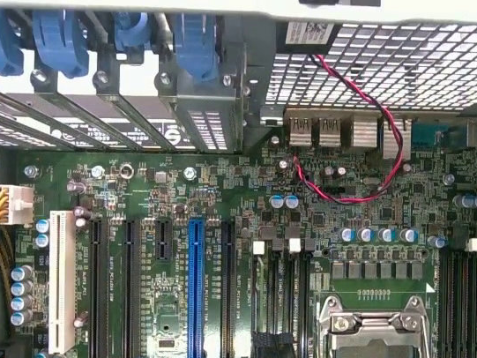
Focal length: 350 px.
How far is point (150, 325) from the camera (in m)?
0.225
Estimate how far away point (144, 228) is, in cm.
22.5
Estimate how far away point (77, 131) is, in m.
0.175
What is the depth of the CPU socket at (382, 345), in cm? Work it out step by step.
True size ≈ 7.1 cm
Edges: (324, 346), (430, 345)
Apparent size = √((430 − 324)² + (346 − 345)²) = 106 px
Depth = focal length × true size ÷ apparent size = 350 × 7.1 ÷ 106 = 23.4 cm
